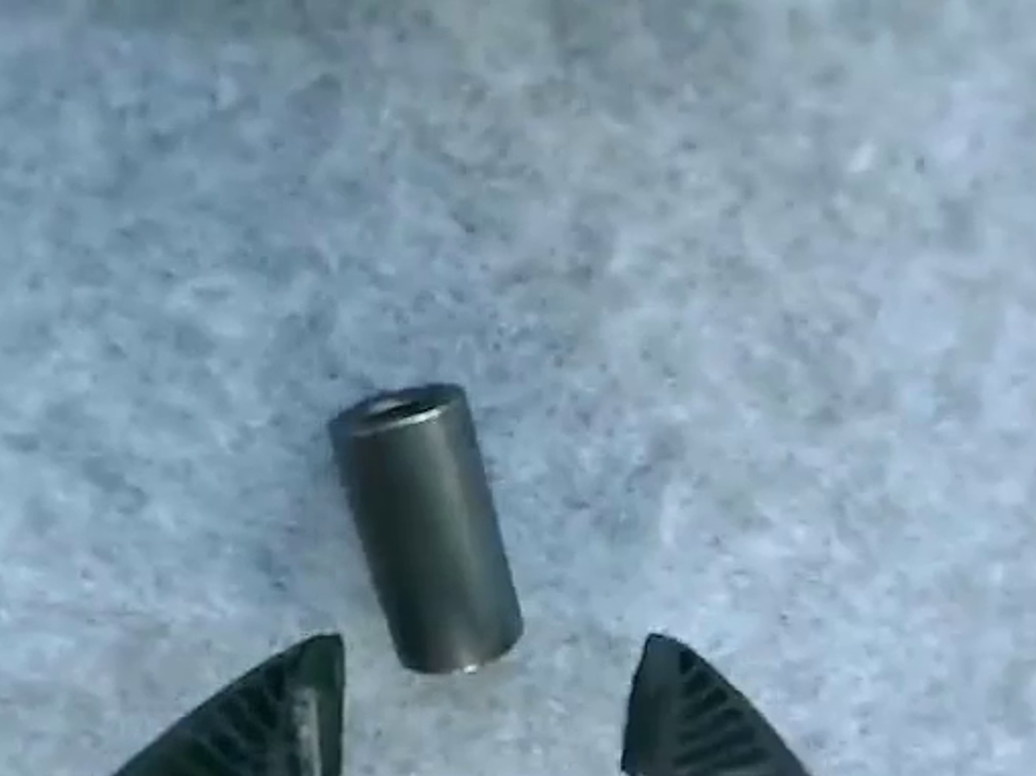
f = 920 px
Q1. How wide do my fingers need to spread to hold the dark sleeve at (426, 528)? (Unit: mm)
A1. 18 mm.

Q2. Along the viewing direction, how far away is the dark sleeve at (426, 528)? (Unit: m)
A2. 0.117 m.

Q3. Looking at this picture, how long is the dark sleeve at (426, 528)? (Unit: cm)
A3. 3.8 cm.

